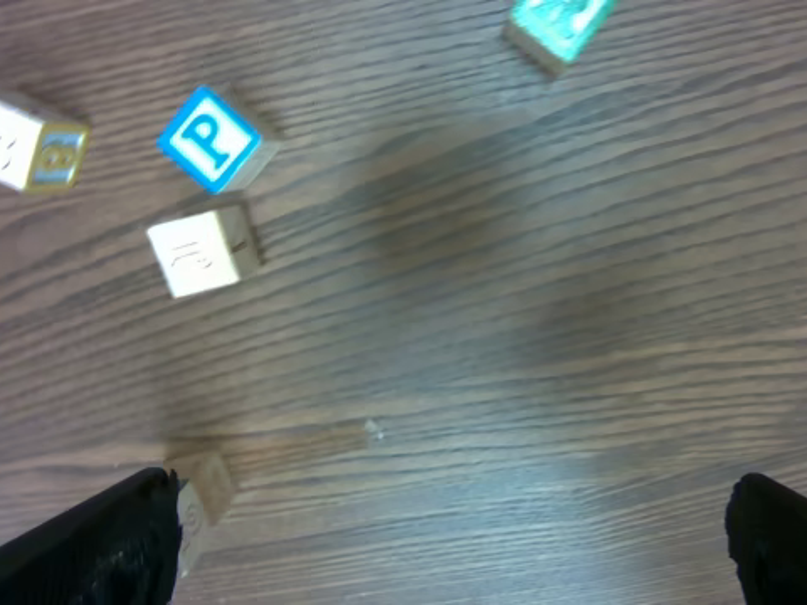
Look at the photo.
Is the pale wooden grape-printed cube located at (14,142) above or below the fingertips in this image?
above

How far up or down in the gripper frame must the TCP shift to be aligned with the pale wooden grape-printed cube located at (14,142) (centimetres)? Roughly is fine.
up by 4 centimeters

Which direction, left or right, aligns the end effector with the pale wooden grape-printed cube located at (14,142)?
left

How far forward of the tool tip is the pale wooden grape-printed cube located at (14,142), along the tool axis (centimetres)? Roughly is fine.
14 centimeters

